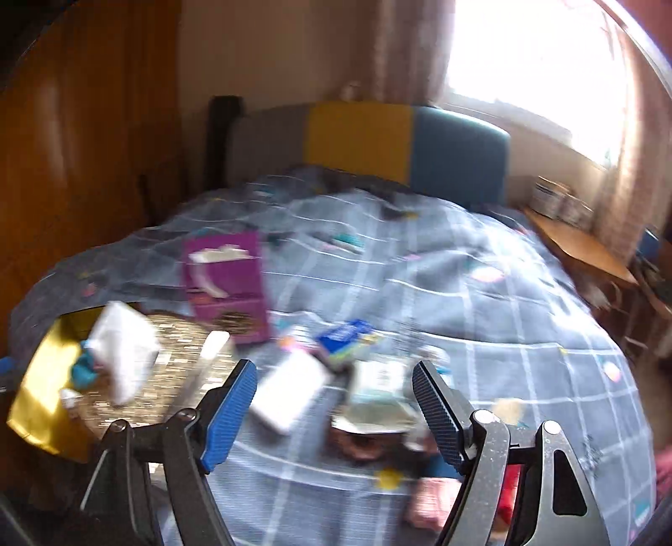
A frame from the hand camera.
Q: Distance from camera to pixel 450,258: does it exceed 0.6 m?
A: no
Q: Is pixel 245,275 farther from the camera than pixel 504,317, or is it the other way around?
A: pixel 504,317
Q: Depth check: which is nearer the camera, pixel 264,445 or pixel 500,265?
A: pixel 264,445
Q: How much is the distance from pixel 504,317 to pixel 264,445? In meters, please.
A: 0.414 m
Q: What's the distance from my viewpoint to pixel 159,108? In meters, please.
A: 0.876 m
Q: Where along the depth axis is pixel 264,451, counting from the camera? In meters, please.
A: 0.230 m
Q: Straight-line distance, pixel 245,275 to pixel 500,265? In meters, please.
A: 0.478 m
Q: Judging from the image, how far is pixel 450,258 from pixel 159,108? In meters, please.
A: 1.549 m
